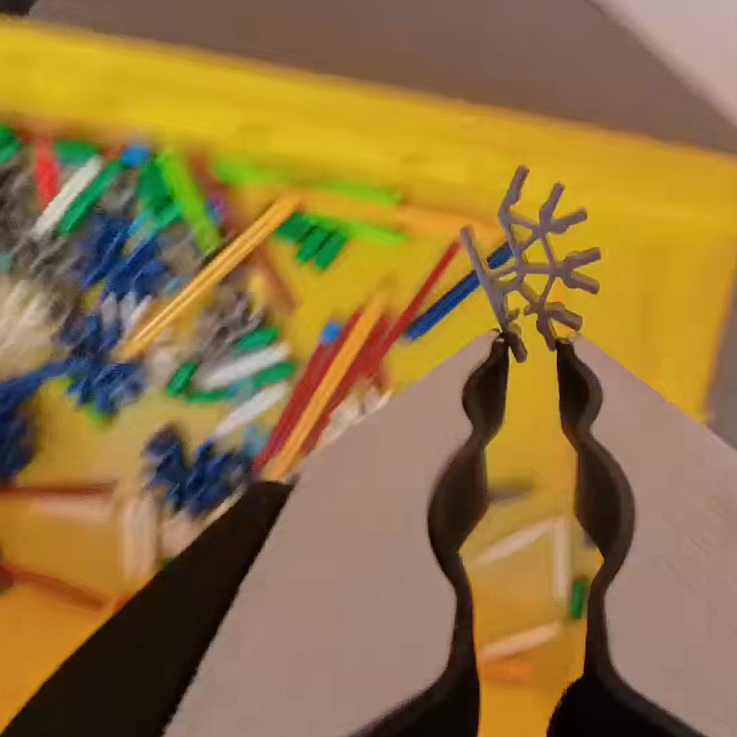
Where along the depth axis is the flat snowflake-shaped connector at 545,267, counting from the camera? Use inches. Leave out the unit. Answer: 5.5
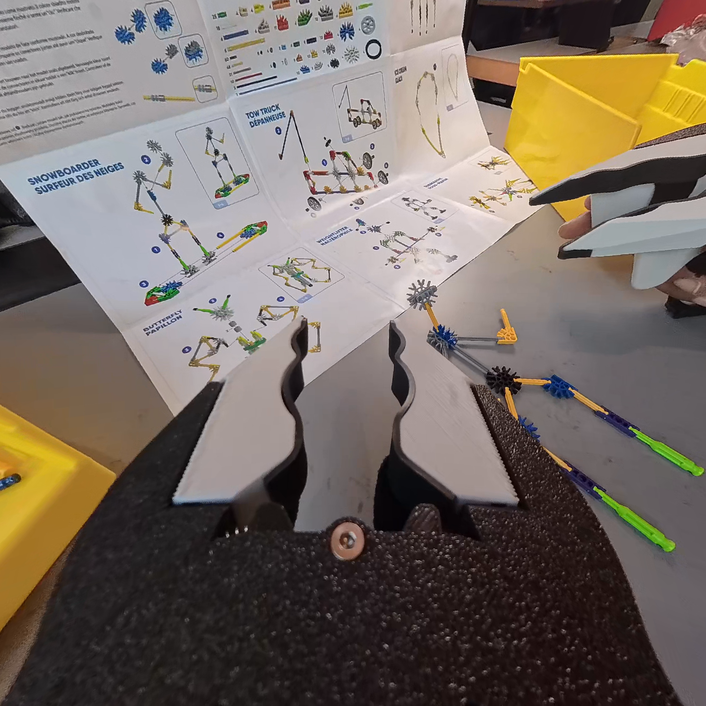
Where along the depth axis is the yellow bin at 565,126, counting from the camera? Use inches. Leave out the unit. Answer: 12.8
